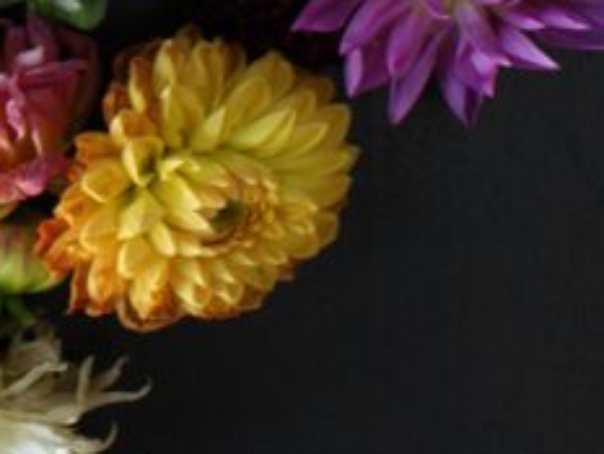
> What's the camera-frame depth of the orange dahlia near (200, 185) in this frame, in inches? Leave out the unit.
15.8
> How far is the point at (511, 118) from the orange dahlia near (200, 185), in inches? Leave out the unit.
2.5
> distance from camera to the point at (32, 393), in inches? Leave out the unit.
16.4
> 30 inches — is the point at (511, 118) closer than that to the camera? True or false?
True
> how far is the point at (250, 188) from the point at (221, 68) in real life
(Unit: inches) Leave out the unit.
0.7
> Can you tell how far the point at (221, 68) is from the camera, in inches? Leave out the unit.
16.3
